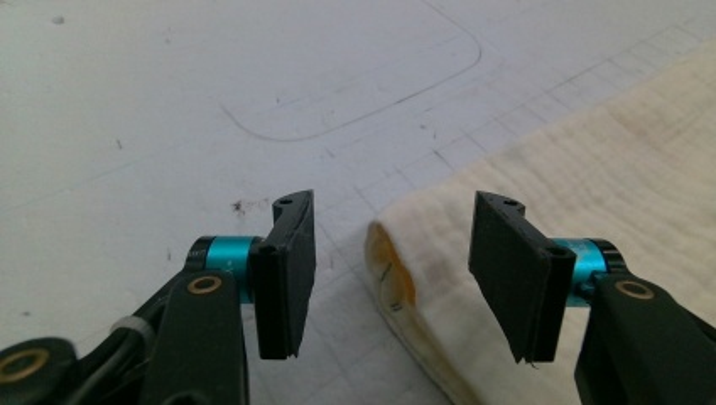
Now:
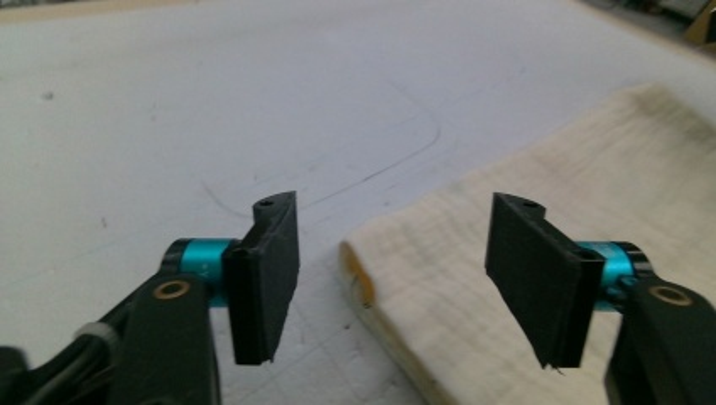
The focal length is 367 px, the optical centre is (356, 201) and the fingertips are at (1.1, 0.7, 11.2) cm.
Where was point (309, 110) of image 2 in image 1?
[335, 32]
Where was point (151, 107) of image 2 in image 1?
[165, 30]
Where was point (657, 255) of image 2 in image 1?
out of view
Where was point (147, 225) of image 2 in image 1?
[164, 147]
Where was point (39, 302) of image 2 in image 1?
[56, 221]
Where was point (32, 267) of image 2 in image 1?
[49, 187]
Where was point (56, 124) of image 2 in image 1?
[67, 47]
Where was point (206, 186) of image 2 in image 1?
[225, 108]
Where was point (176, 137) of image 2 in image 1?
[192, 60]
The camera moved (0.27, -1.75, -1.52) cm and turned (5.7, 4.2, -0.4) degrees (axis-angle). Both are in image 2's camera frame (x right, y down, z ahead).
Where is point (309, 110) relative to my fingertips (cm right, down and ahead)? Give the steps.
In image 1: (335, 32)
Lens distortion: small
Without the rotation = (335, 32) rotated by (-5.7, -4.2, 0.4) degrees = (310, 73)
Disparity in y = 73 - 110 = -37 px
Pixels from centre = 73 - 201 = -128 px
Depth = (focal length × move down - pixels from centre × move ahead) / disparity = (367 × (-1.75) - (-128) × (-1.52)) / (-37) = (-642.25 - 194.56) / (-37) = -836.81 / (-37) = 22.6 cm
Right of the camera = (x - centre x) × depth / focal length = (309 - 356) × 22.6 / 367 = -2.9 cm
Down from the camera = (y - centre y) × depth / focal length = (110 - 201) × 22.6 / 367 = -5.6 cm
Offset = (right, down, depth) - fingertips = (-2.9, -5.6, 22.6) - (1.1, 0.7, 11.2) = (-4.0, -6.3, 11.4) cm
Would closing now pinch that exact spot? no
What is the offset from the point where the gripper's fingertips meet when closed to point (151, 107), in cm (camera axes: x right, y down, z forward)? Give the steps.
In image 1: (165, 30)
Lens distortion: small
Without the rotation = (165, 30) rotated by (-5.7, -4.2, 0.4) degrees = (139, 65)
Disparity in y = 65 - 107 = -42 px
Pixels from centre = 65 - 201 = -136 px
Depth = (focal length × move down - pixels from centre × move ahead) / disparity = (367 × (-1.75) - (-136) × (-1.52)) / (-42) = (-642.25 - 206.72) / (-42) = -848.97 / (-42) = 20.2 cm
Right of the camera = (x - centre x) × depth / focal length = (151 - 356) × 20.2 / 367 = -11.3 cm
Down from the camera = (y - centre y) × depth / focal length = (107 - 201) × 20.2 / 367 = -5.2 cm
Offset = (right, down, depth) - fingertips = (-11.3, -5.2, 20.2) - (1.1, 0.7, 11.2) = (-12.4, -5.9, 9.0) cm
Would closing now pinch that exact spot? no
